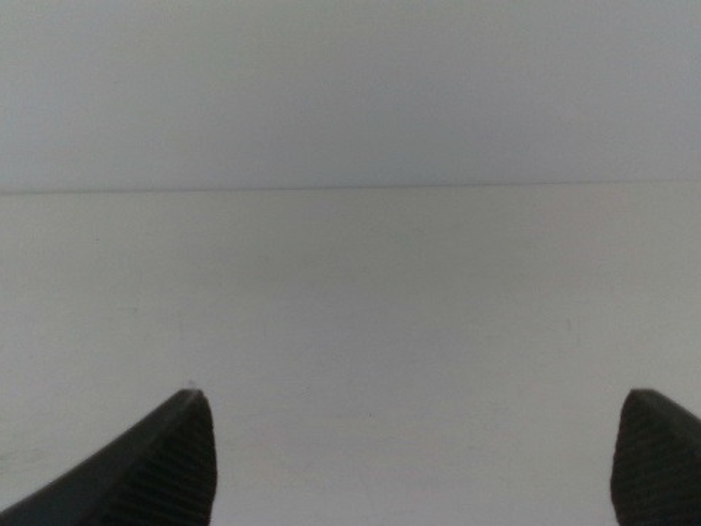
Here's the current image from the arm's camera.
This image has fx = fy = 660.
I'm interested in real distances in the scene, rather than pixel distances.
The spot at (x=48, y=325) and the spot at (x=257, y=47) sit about 294 millimeters from each other.
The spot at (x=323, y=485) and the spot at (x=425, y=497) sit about 51 millimeters from each other.
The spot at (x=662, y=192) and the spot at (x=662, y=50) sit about 121 millimeters from each other.
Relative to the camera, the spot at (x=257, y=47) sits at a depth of 595 millimeters.
